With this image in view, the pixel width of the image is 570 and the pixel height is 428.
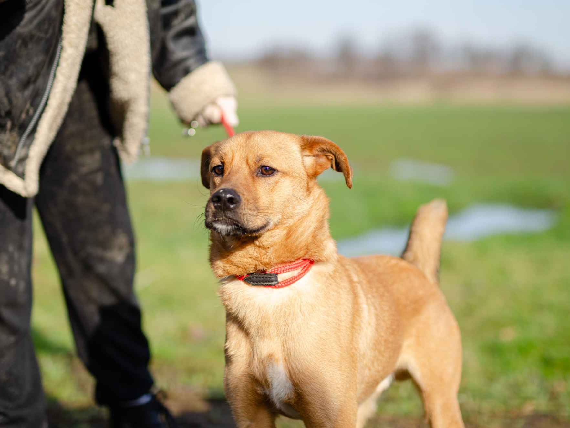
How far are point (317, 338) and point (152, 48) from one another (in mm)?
1869

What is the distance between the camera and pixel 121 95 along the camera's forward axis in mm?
3112

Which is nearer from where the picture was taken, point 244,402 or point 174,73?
point 244,402

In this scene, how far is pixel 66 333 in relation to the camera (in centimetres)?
590

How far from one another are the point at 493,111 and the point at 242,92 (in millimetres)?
33059

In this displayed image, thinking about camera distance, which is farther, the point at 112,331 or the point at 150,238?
the point at 150,238

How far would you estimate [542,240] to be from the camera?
9741 mm

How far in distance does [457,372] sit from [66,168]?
2.40 meters

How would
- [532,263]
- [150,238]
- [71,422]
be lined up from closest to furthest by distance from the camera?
[71,422], [532,263], [150,238]

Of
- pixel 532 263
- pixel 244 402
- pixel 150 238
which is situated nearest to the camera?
pixel 244 402

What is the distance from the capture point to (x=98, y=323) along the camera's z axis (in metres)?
3.36

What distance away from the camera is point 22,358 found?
2.85 meters

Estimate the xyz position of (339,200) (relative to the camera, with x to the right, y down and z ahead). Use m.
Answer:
(1.20, -0.30, 13.10)

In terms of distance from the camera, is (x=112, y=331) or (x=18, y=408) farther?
(x=112, y=331)

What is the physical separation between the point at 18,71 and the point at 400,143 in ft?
80.7

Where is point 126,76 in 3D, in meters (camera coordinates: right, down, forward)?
(-0.82, -0.71, 3.06)

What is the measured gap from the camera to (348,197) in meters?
13.5

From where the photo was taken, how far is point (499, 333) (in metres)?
5.81

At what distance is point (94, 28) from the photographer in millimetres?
3000

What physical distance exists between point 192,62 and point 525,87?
230ft

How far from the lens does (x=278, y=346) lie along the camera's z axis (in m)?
2.58

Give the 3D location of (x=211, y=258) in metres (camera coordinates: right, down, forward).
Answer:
(-0.36, 0.22, 2.87)

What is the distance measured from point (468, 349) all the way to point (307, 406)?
3.37 metres
